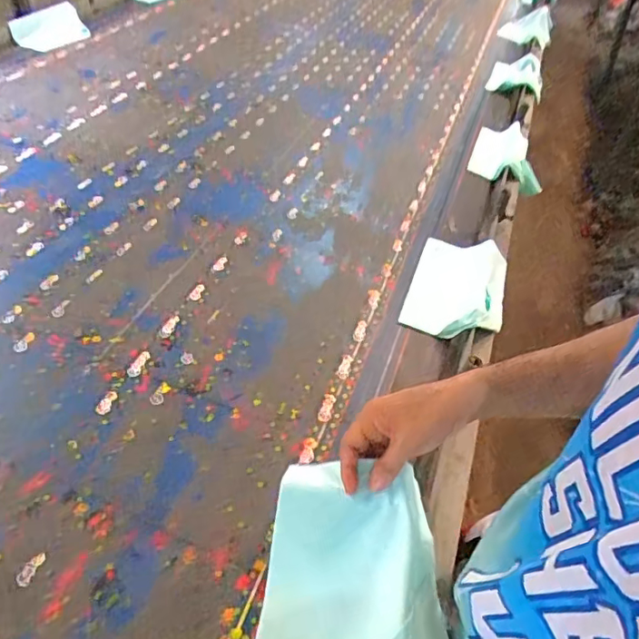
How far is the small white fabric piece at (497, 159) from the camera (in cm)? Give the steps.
Edges: (466, 168), (532, 168)
True size ≈ 15.4 cm
Size in pixels = 532 - 466 = 66 px
Focal length ≈ 540 px
Depth = focal length × true size / size in pixels = 540 × 15.4 / 66 = 126.0 cm
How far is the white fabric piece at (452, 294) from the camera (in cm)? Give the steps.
Edges: (401, 309), (503, 308)
True size ≈ 16.8 cm
Size in pixels = √((503 - 401)² + (309 - 308)²) = 102 px
Depth = focal length × true size / size in pixels = 540 × 16.8 / 102 = 88.9 cm
